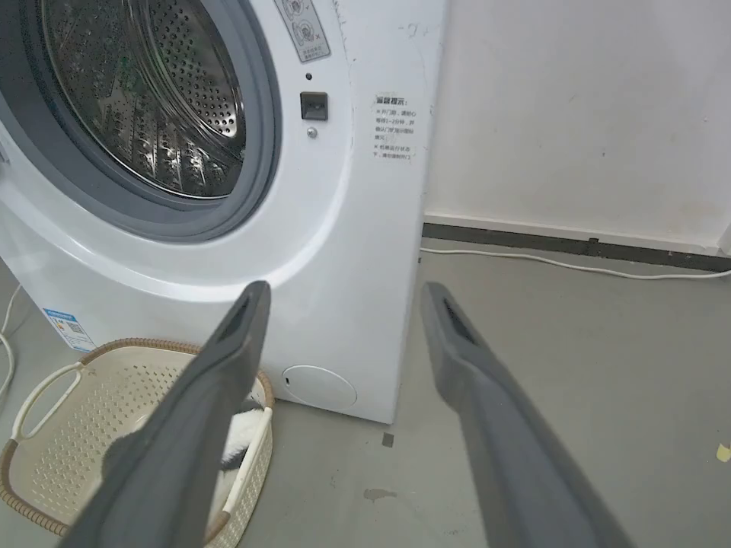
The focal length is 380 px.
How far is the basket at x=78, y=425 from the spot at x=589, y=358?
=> roughly 84.4 centimetres
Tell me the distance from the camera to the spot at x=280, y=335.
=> I'd say 47.5 centimetres.
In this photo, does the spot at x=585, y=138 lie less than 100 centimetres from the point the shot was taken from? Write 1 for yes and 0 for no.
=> 1
